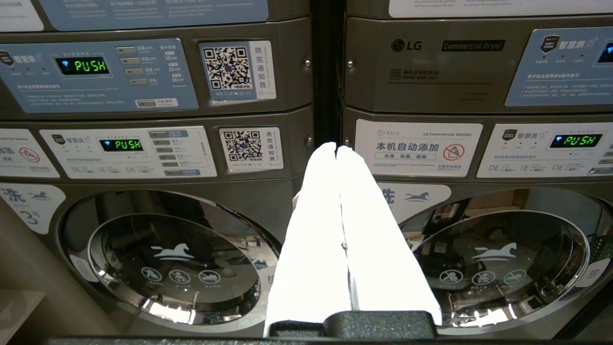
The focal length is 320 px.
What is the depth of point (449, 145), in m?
0.517
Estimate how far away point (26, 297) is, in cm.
95.3
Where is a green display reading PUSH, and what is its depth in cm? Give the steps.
Pixel: (128, 145)
Edge pixels: (101, 145), (141, 145)
Size in the image = 141 - 101 = 40 px
True size ≈ 7.3 cm
Depth = focal length * true size / size in the image = 320 * 7.3 / 40 = 58.4 cm
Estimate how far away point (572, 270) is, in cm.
73.2
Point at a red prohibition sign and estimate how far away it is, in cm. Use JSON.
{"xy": [454, 150], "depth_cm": 52.3}
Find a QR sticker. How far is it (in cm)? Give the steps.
Pixel: (252, 144)
Edge pixels: (224, 149), (280, 147)
Size in the image = sqrt((280 - 224)^2 + (149 - 147)^2) = 56 px
True size ≈ 9.8 cm
Depth = focal length * true size / size in the image = 320 * 9.8 / 56 = 56.0 cm
